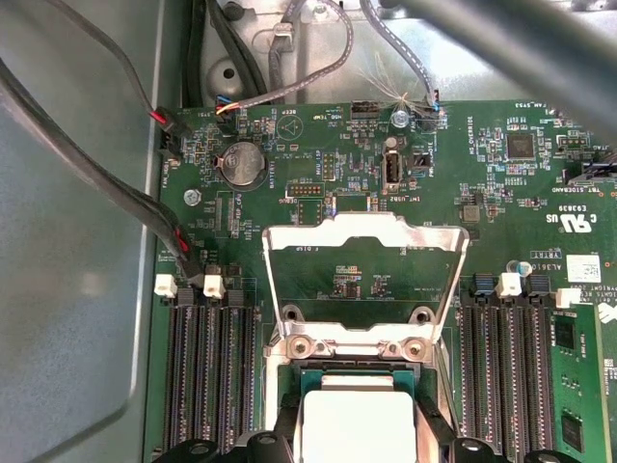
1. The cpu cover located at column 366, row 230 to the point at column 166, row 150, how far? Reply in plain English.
Straight-line distance, the cpu cover located at column 366, row 230 to the point at column 166, row 150: 10.8 cm.
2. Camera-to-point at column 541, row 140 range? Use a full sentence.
The distance between the lens and the point at column 541, row 140 is 16.5 cm.
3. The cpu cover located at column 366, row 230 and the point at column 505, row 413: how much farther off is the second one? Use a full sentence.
The front-to-back separation from the cpu cover located at column 366, row 230 back to the point at column 505, row 413 is 3.9 cm.
